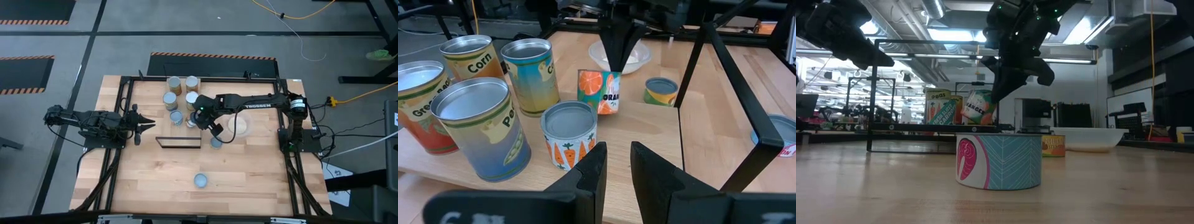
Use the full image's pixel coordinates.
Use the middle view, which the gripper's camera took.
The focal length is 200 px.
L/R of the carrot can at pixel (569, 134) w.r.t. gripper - left
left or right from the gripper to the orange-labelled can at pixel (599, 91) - left
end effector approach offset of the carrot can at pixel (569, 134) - 9.9cm
